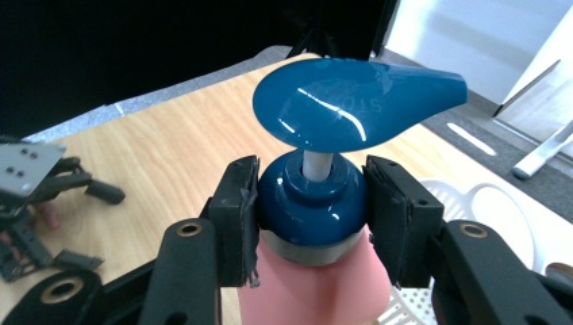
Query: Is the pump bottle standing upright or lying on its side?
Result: The pump bottle is upright.
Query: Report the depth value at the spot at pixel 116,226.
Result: about 34.7 cm
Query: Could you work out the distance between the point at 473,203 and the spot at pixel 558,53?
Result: about 198.7 cm
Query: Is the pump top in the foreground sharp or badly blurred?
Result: Fairly sharp
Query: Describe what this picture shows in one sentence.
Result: A black gripper is around the neck of a pink bottle with a glossy blue pump top, above a light wooden table with a white perforated object on it.
